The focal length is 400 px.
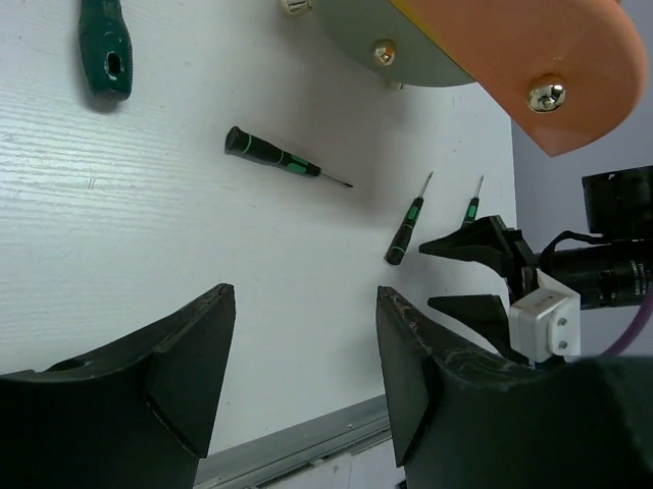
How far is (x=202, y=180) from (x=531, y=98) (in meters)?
0.237

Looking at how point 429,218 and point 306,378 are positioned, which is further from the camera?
point 429,218

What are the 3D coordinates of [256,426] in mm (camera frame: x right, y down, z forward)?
(-52, 149, 334)

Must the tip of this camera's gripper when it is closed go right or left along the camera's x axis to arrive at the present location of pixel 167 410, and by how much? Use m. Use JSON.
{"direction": "left", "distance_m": 0.027}

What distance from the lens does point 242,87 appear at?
339mm

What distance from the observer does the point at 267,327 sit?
13.59 inches

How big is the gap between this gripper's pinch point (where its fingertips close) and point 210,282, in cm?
18.2

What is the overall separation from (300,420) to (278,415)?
0.087 ft

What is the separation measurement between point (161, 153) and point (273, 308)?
155 millimetres

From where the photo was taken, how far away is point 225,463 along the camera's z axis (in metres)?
0.314

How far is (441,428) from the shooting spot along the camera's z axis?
0.068 m

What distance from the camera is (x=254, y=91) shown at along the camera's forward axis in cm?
34.7

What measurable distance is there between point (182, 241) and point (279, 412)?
17.0 centimetres

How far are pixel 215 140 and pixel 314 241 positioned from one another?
0.129 m

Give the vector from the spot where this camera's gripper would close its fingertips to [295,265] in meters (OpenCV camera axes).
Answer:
(-0.016, -0.001, 0.218)

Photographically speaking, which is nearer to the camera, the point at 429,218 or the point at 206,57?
the point at 206,57

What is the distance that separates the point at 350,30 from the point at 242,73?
4.00 inches

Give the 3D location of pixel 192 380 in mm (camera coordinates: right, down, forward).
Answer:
(-32, 34, 101)

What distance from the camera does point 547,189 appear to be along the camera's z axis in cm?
68.6

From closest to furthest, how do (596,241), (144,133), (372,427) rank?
(144,133)
(596,241)
(372,427)

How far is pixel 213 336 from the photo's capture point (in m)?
0.120

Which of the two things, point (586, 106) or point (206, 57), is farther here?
point (206, 57)

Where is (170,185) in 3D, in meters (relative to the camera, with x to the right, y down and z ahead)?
(-0.110, -0.046, 0.296)

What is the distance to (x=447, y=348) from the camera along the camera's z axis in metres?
0.086

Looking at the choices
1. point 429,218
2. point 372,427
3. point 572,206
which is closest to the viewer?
point 372,427

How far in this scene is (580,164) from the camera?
0.652 meters

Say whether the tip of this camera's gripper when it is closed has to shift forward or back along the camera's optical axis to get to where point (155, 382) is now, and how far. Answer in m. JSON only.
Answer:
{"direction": "back", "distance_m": 0.070}
